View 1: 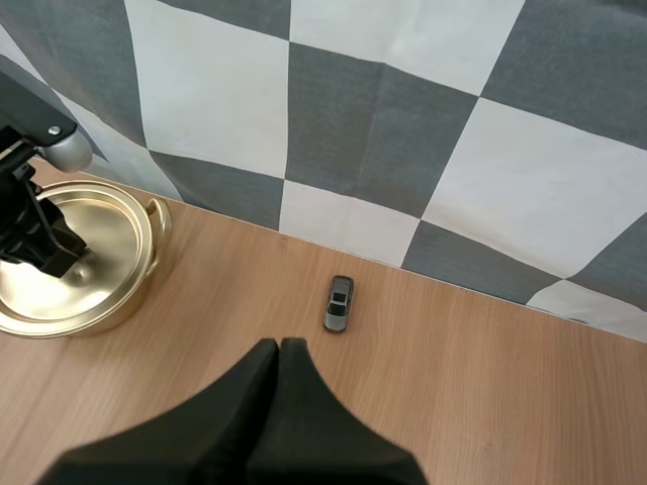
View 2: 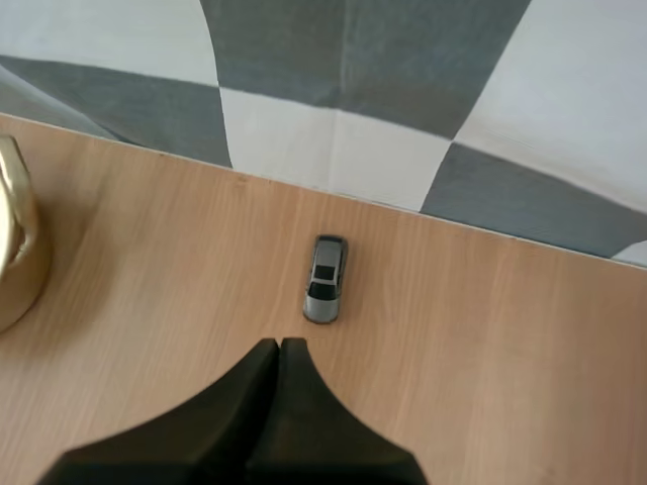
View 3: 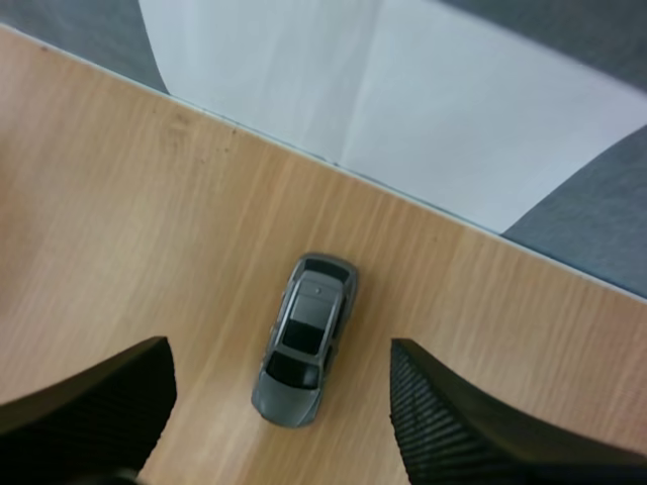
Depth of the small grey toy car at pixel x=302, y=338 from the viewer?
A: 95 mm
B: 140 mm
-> B
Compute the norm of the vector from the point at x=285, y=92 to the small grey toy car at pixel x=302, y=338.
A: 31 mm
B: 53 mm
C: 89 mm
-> C
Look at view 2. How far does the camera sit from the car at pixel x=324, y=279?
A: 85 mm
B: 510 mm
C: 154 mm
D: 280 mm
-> D
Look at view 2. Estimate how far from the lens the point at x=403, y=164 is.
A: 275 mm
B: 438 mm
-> A
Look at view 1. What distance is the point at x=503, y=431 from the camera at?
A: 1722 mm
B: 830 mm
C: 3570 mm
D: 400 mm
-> D
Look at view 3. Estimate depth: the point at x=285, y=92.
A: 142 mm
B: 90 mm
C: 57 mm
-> A
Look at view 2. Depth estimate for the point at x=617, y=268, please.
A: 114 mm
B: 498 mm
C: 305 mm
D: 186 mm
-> C
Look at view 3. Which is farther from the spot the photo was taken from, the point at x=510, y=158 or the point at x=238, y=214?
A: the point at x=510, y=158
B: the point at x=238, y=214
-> B
